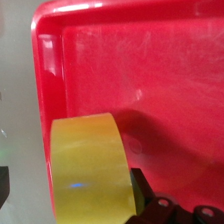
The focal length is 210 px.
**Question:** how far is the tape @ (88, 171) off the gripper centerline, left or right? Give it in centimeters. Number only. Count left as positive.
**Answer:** -1.3

